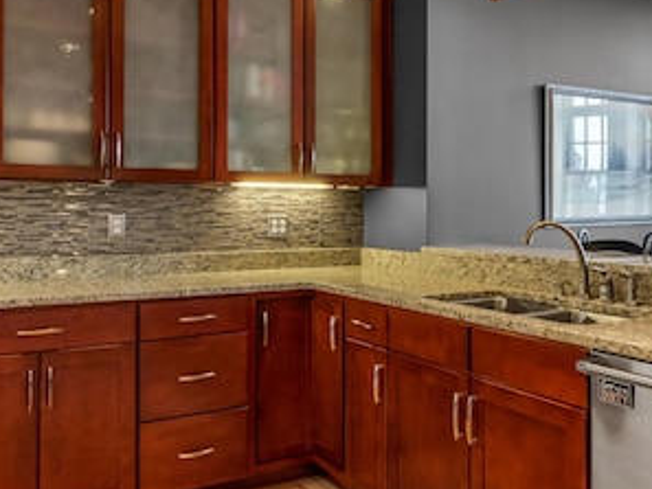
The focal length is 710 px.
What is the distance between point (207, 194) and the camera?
12.0 feet

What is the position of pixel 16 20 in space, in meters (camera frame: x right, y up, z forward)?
(-1.27, 0.93, 2.93)

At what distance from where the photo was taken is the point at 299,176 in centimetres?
358

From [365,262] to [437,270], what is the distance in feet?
2.03

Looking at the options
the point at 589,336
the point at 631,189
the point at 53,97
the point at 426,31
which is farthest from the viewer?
the point at 631,189

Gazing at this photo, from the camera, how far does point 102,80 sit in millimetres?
3106

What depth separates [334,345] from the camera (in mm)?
3043

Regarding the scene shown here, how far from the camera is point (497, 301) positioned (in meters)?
2.78

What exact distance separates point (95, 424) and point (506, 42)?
2896 millimetres

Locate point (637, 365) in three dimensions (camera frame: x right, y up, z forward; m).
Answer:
(0.78, -0.30, 1.76)

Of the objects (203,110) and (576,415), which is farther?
(203,110)

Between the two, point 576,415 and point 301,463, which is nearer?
point 576,415

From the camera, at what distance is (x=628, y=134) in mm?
4591

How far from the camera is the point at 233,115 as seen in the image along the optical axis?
11.2 feet

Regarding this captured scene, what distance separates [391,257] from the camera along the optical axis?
3718 millimetres

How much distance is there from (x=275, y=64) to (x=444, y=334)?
5.79 ft

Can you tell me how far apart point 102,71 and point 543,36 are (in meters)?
2.55

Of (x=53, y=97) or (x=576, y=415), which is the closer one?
(x=576, y=415)

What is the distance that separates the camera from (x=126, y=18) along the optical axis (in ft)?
10.3

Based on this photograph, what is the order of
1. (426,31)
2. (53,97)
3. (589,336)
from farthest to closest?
(426,31) → (53,97) → (589,336)

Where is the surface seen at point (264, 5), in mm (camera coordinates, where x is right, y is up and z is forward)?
(-301, 1189, 3464)

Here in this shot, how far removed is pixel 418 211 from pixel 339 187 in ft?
1.70

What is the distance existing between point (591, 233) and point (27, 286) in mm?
3293
